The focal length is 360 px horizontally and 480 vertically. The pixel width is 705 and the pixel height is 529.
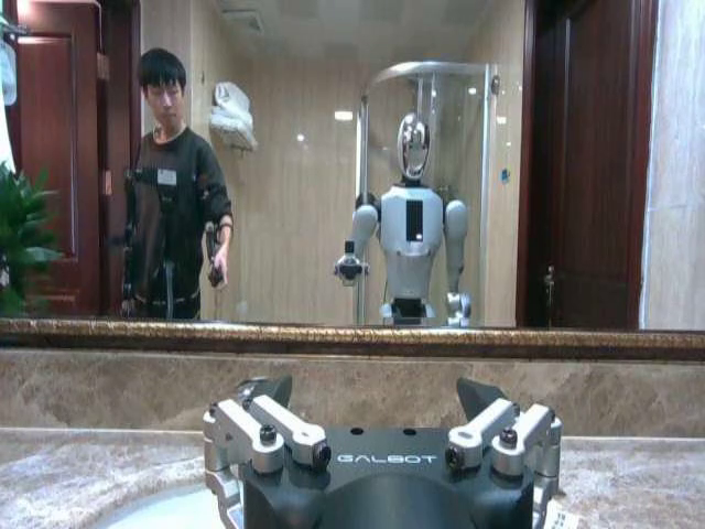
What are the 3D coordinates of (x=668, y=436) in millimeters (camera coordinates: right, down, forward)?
(593, 239, 688)

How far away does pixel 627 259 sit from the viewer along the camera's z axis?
1442 millimetres

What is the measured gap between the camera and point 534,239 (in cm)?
203.8

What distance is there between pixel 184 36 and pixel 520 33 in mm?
1979

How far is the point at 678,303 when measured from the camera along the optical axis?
4.078 ft

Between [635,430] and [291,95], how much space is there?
287.9 cm

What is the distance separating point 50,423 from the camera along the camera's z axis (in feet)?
2.049

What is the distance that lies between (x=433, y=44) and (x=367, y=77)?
22.46 inches

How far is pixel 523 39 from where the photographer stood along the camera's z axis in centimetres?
215.0

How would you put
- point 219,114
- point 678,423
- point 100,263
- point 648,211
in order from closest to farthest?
1. point 678,423
2. point 648,211
3. point 100,263
4. point 219,114

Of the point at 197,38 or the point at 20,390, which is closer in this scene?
the point at 20,390

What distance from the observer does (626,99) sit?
57.00 inches

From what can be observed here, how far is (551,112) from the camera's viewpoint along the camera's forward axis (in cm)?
190.0

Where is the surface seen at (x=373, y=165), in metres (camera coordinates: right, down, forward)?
(0.123, -0.630, 2.889)

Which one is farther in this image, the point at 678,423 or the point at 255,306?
the point at 255,306

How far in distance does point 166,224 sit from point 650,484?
1.531 metres

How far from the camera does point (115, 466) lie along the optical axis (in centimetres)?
54.6

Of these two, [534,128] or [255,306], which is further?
[255,306]

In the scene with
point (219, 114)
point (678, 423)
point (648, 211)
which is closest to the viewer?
point (678, 423)

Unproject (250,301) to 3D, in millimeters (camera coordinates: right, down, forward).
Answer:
(-898, 193, 2981)

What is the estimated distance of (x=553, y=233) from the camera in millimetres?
1879

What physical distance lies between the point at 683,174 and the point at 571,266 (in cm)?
57.4

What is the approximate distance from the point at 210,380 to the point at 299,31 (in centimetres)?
260.1
